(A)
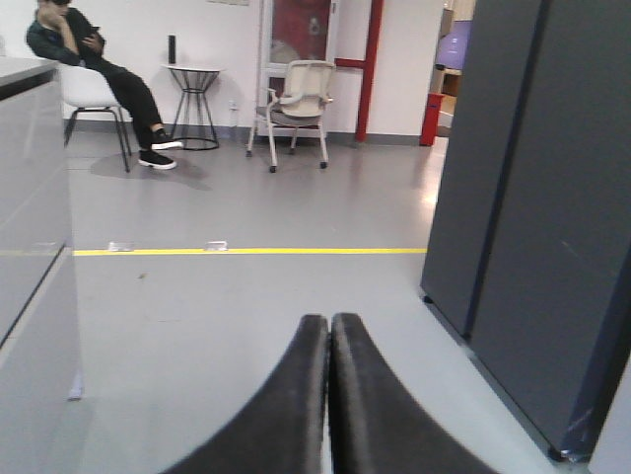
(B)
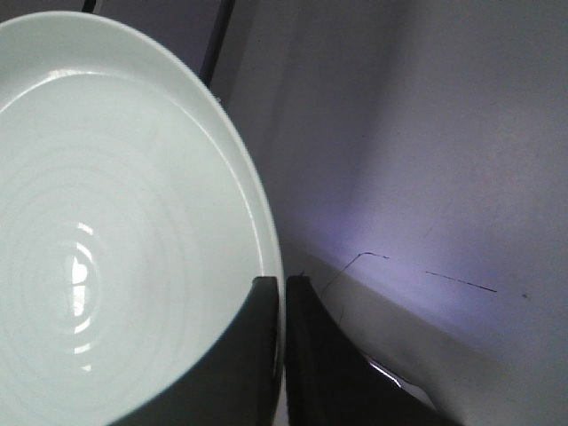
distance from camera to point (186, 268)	0.15 meters
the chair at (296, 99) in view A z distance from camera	3.77 meters
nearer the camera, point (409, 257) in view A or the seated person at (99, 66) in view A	point (409, 257) in view A
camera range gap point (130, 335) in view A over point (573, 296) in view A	0.45 meters
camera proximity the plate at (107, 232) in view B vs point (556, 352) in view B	the plate at (107, 232) in view B
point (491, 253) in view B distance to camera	0.97 meters
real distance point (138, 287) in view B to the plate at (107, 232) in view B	0.02 meters
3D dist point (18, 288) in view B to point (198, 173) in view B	0.08 meters
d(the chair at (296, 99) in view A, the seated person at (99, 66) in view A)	1.41 meters
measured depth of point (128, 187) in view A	3.25 meters
